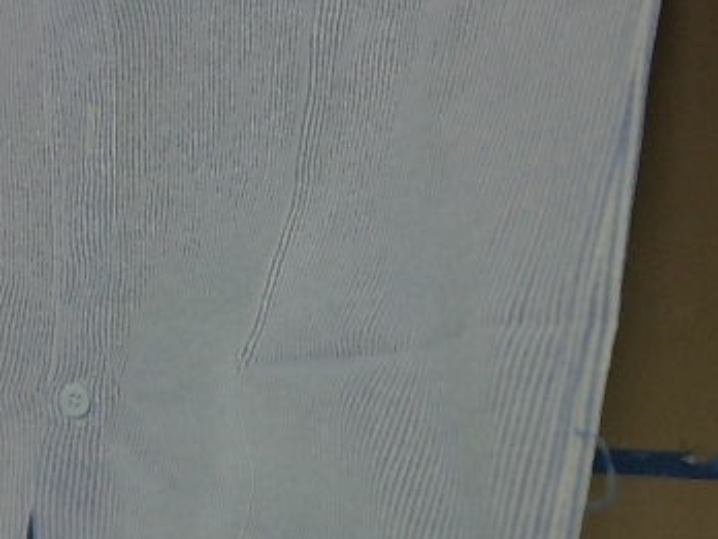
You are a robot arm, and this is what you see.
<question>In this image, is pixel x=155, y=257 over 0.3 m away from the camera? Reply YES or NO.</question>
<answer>YES.</answer>
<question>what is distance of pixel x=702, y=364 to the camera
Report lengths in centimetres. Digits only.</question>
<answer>32.2</answer>
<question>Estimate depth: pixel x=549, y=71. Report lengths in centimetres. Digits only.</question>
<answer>32.3</answer>
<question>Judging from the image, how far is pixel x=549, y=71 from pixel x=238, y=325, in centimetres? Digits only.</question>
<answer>15.3</answer>
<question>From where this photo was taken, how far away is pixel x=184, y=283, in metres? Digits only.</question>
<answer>0.391</answer>
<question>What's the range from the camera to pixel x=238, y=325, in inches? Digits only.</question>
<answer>14.8</answer>
